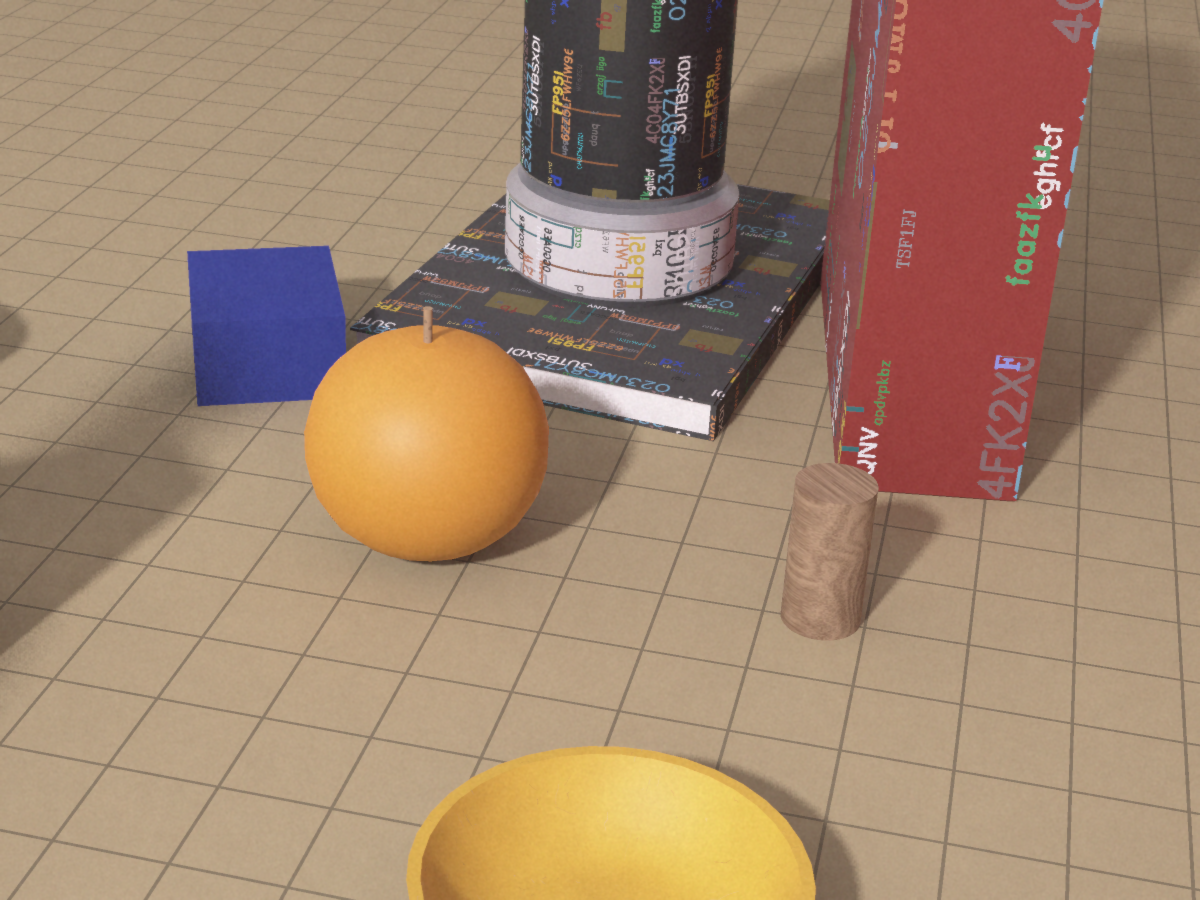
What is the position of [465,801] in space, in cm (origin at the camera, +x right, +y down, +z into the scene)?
(-3.0, 7.9, 43.9)

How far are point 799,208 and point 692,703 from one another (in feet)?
1.058

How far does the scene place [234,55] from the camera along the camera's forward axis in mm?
964

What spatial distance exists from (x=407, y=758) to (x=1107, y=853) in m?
0.172

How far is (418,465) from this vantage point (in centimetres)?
52.6

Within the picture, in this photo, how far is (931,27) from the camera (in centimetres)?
54.0

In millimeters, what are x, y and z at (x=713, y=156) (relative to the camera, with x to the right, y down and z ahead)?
(40, -103, 684)

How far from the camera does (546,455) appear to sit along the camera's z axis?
1.822 feet

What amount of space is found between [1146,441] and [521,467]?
0.233 metres

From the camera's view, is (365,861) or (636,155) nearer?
(365,861)

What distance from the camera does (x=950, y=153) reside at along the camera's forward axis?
0.557m

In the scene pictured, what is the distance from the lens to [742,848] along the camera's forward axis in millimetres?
440

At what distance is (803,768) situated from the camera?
0.488m

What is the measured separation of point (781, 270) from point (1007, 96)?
188 millimetres

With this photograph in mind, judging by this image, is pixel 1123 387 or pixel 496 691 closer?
pixel 496 691

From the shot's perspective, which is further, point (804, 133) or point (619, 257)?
point (804, 133)

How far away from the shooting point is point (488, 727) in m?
0.497
